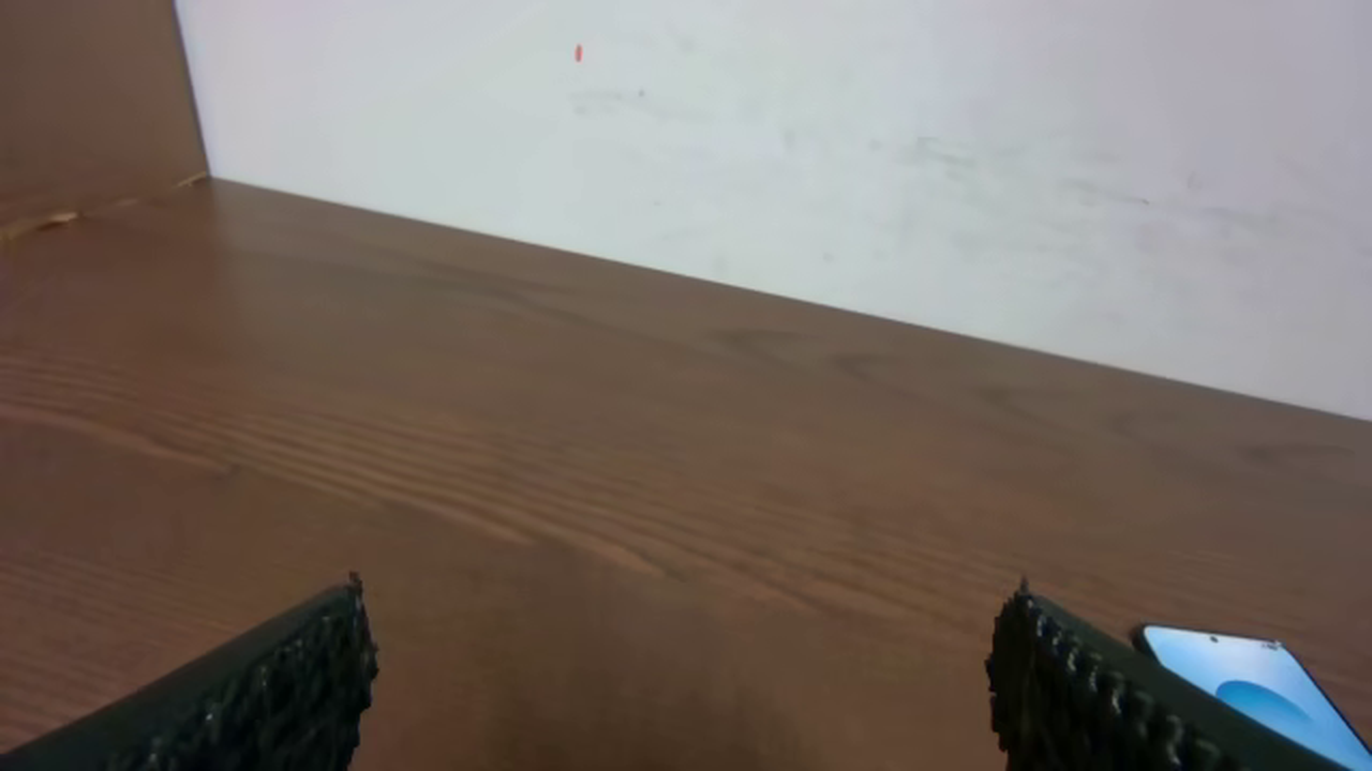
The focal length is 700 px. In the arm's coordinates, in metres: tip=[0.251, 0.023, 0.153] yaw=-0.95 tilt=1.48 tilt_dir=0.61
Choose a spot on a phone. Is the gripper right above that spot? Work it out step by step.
Phone: pixel (1246, 671)
Spot straight below the gripper: below the image
Gap right in the image ≈ 0.281 m
Gap up in the image ≈ 0.138 m
Image right, in the arm's axes = (cos(yaw), sin(yaw)) = (cos(-0.95), sin(-0.95)) = (0.582, -0.813)
Image up, in the arm's axes = (-sin(yaw), cos(yaw)) = (0.813, 0.582)
Move = gap right * image right + gap up * image up = 0.281 * (0.582, -0.813) + 0.138 * (0.813, 0.582) = (0.276, -0.148) m
Target = tip + move = (0.251, 0.023) + (0.276, -0.148) = (0.527, -0.125) m
Length of the move = sqrt(0.276^2 + (-0.148)^2) = 0.313 m
Lined up (within 0.02 m)? 0.313 >= 0.02, so no
